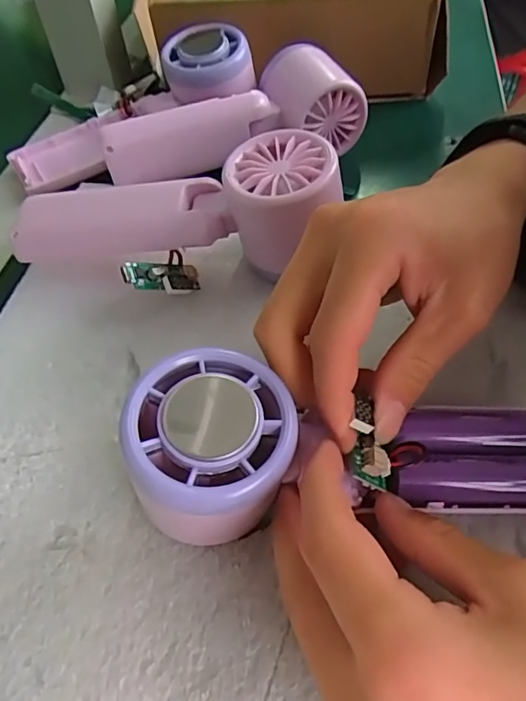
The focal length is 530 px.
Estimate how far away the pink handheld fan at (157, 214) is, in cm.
27.1
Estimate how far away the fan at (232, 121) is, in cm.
33.4
